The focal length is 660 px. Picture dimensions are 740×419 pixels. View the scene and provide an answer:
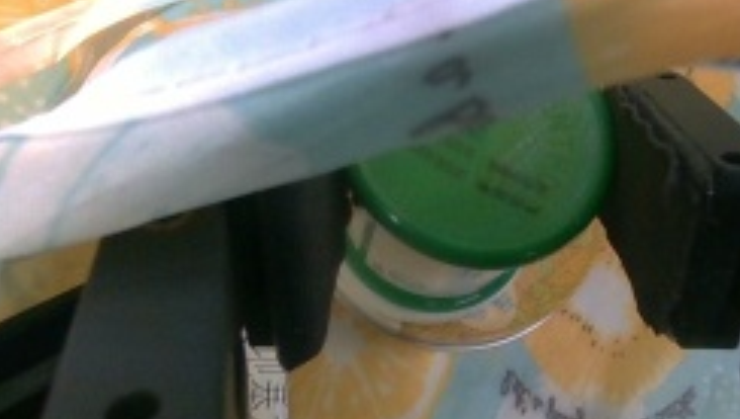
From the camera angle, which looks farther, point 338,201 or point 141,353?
point 338,201

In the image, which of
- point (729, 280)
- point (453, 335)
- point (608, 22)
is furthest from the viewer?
point (453, 335)

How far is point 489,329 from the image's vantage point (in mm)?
152

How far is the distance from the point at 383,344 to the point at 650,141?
0.293 ft

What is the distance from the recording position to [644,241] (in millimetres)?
89

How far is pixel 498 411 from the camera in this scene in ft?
0.503

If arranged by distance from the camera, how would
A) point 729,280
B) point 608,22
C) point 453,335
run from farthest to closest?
1. point 453,335
2. point 729,280
3. point 608,22

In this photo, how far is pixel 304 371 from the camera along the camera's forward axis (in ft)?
0.505

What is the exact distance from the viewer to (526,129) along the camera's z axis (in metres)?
0.085

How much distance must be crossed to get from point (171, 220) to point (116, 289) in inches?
0.50

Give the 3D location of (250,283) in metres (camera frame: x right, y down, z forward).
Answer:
(-0.014, 0.009, 0.083)

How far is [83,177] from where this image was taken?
6.8cm

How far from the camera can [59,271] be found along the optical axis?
7.9 cm

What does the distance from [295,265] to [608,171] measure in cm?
4.3

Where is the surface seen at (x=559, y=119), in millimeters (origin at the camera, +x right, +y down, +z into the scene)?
(25, -12, 86)

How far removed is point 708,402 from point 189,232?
0.449ft

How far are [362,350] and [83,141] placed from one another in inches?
3.97

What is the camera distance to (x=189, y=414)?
0.053 metres

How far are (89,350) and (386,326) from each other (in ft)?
0.323

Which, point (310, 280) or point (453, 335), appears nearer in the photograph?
point (310, 280)

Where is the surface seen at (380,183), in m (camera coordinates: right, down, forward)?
(0.001, -0.003, 0.082)

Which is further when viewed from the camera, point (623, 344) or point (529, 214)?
point (623, 344)

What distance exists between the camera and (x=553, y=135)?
8.5cm
